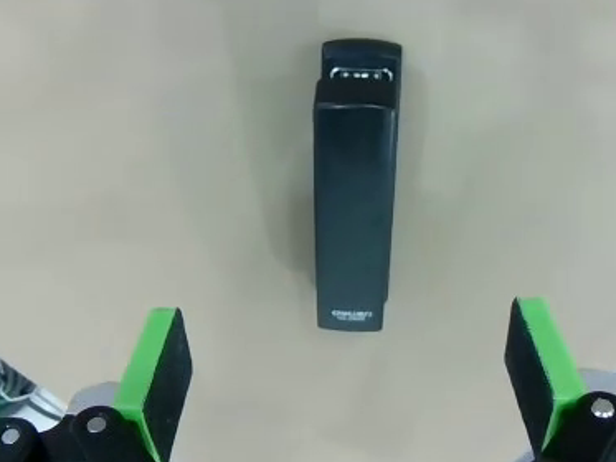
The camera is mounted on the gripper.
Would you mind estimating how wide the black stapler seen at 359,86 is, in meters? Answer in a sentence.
I'd estimate 0.027 meters.
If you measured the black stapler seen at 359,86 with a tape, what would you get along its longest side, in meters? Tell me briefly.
Approximately 0.119 meters.
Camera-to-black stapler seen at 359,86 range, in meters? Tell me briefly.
About 0.199 meters.
